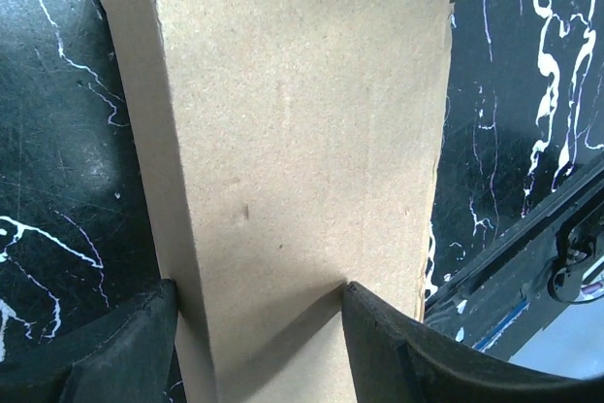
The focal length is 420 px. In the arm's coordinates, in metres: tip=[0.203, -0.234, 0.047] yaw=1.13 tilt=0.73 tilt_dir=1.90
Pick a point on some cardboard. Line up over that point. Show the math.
Cardboard: pixel (285, 91)
Where the gripper would land: (258, 286)
Gap right in the picture ≈ -0.004 m
Gap up in the picture ≈ 0.067 m
Picture right, in the arm's axes = (cos(yaw), sin(yaw)) = (cos(1.13), sin(1.13)) = (0.427, 0.904)
Picture up, in the arm's axes = (-sin(yaw), cos(yaw)) = (-0.904, 0.427)
Move = gap right · picture right + gap up · picture up = -0.004 · (0.427, 0.904) + 0.067 · (-0.904, 0.427) = (-0.062, 0.025) m
Target = tip + move = (0.203, -0.234) + (-0.062, 0.025) = (0.141, -0.209) m
Distance to move = √((-0.062)² + 0.025²) = 0.067 m
Lined up before the move (within 0.02 m)? 0.067 ≥ 0.02, so no
